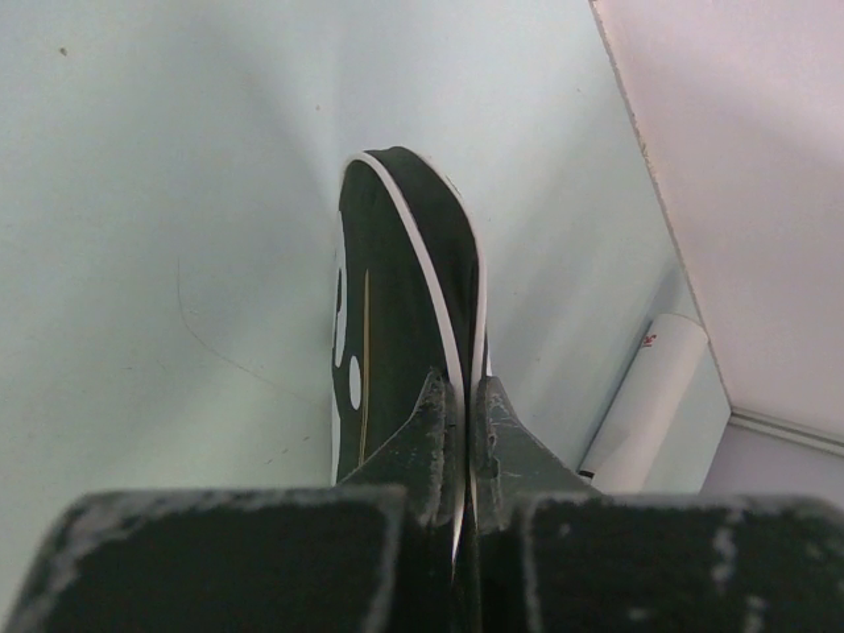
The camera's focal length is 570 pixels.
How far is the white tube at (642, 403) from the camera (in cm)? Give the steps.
True span ≈ 6.5 cm
Opposite edges: (617, 391), (673, 419)
Apparent span = sqrt((673 - 617)^2 + (419 - 391)^2) = 63 px
Distance from the camera = focal length * true span / apparent span = 570 * 6.5 / 63 = 58.8 cm
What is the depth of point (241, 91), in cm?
27.5
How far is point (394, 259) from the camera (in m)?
0.163
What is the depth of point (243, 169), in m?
0.283
